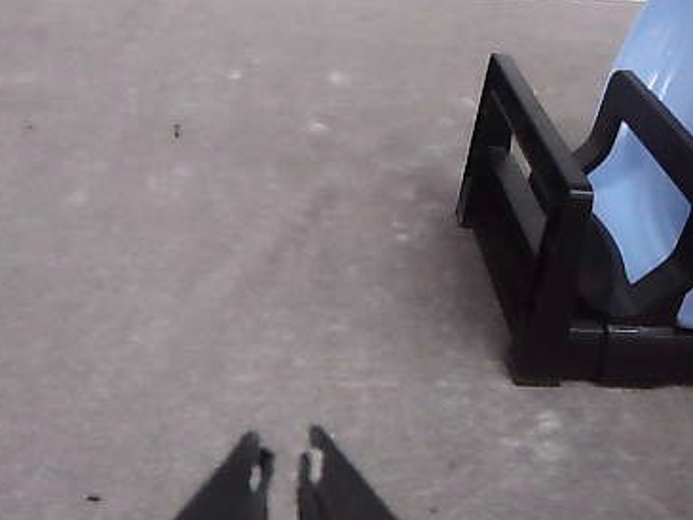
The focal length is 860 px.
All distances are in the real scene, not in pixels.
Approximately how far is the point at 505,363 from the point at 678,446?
6.3cm

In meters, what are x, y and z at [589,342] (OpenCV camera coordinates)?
(0.086, 0.029, 0.313)

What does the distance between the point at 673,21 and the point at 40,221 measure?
295 millimetres

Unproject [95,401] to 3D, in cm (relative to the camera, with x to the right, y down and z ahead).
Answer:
(-8.4, 4.8, 28.5)

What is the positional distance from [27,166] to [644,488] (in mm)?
306

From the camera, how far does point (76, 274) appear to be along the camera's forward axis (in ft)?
1.124

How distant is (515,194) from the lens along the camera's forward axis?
0.351 metres

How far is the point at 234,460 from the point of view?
0.114 m

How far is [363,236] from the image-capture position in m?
0.389

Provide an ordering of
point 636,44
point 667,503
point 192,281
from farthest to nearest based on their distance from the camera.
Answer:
1. point 636,44
2. point 192,281
3. point 667,503

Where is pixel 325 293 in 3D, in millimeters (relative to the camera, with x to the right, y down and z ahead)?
(-9, 14, 350)

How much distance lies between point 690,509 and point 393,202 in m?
0.195

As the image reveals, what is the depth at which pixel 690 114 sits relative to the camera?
38.6 centimetres

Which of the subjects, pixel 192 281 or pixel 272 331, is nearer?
pixel 272 331

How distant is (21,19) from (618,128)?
415mm

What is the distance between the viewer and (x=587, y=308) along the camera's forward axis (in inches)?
12.66

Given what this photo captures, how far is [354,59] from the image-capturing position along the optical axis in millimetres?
575

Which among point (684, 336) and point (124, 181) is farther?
point (124, 181)

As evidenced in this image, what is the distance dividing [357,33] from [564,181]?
0.372 m

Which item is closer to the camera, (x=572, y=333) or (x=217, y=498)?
(x=217, y=498)

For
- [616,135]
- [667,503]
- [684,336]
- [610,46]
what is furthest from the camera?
[610,46]

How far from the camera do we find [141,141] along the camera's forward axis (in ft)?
1.464

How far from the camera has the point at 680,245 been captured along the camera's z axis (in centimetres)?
30.7
